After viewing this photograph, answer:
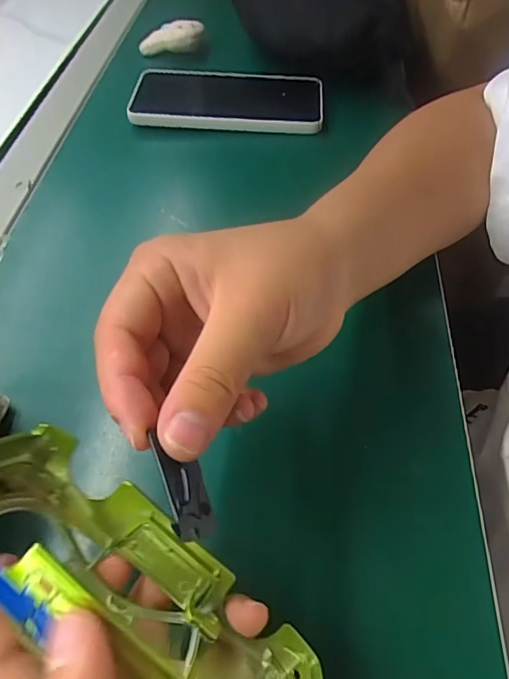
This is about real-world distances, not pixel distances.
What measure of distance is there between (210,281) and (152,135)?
11.69 inches

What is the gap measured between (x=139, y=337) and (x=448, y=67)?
0.56 metres

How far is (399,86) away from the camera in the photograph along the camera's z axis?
1.490 ft

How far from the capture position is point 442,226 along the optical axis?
275 millimetres

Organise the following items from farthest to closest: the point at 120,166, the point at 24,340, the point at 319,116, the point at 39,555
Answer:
the point at 120,166
the point at 319,116
the point at 24,340
the point at 39,555

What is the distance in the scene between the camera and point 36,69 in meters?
0.53

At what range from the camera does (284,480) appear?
24.7 cm

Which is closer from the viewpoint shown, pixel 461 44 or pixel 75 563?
pixel 75 563

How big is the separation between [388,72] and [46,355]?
379mm

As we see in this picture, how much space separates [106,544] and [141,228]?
0.38 m

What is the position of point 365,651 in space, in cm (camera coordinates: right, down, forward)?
(5.1, 14.4, 21.6)

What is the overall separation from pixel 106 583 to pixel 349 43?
1.381 feet

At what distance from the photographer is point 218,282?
6.53 inches

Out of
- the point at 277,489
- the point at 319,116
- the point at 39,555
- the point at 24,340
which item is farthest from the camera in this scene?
the point at 319,116

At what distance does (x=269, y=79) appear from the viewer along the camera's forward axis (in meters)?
0.44

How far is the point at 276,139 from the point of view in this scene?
15.94 inches

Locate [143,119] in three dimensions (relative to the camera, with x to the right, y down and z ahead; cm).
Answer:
(-9.5, -18.9, 40.1)

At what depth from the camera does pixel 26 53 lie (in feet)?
1.70

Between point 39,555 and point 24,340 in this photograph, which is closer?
point 39,555

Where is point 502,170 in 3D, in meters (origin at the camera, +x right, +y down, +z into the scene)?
(0.143, -0.098, 0.269)

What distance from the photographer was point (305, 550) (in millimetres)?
238

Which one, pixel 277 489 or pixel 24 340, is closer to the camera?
pixel 277 489

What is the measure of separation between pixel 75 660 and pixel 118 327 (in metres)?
0.09
